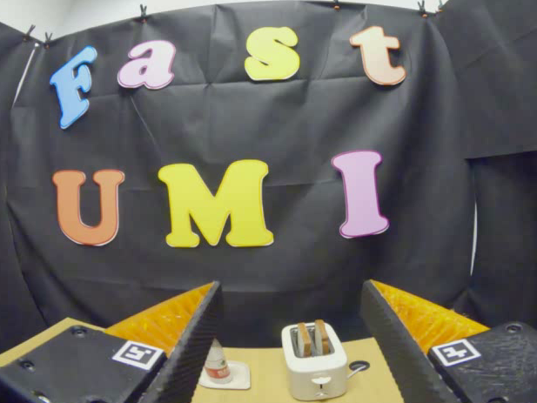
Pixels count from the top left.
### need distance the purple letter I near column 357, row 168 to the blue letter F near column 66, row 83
123 centimeters

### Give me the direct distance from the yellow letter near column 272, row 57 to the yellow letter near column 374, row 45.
40 centimeters

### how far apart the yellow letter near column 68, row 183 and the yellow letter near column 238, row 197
66 centimeters

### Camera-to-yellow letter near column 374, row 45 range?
97 centimeters

